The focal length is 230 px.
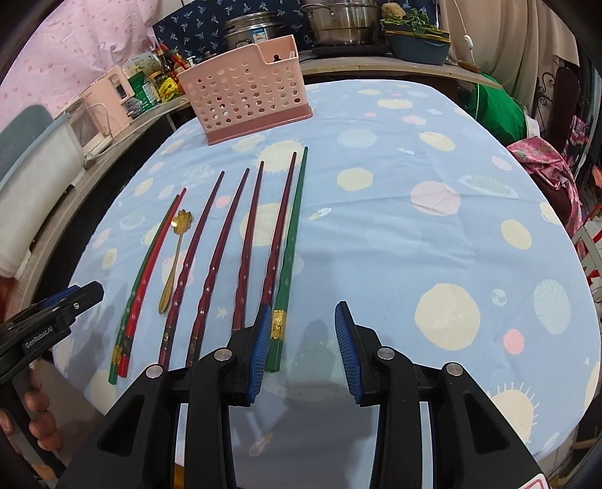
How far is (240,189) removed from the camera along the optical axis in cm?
24.1

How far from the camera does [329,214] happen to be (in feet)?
0.636

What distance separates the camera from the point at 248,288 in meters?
0.168

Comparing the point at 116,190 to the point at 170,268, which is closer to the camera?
the point at 170,268

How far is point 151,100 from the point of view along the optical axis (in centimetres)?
63.1

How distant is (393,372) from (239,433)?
4.20 inches

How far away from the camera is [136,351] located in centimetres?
15.2

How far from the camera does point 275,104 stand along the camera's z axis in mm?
305

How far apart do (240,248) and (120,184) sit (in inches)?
24.69

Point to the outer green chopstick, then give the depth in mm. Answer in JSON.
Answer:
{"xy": [291, 248], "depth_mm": 179}

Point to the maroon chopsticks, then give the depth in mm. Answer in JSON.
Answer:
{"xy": [248, 241], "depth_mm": 192}

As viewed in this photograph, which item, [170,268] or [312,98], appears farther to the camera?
[312,98]

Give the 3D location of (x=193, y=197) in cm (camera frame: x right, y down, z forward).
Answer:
(-13.5, -6.9, 26.1)

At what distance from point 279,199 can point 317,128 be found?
0.482 feet

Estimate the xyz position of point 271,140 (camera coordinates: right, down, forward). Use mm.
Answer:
(-43, -157, 297)

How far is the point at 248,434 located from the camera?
0.348 feet

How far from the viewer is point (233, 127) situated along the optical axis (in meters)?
0.329

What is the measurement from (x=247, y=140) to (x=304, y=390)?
1.079ft

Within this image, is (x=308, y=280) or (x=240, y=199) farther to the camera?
(x=240, y=199)
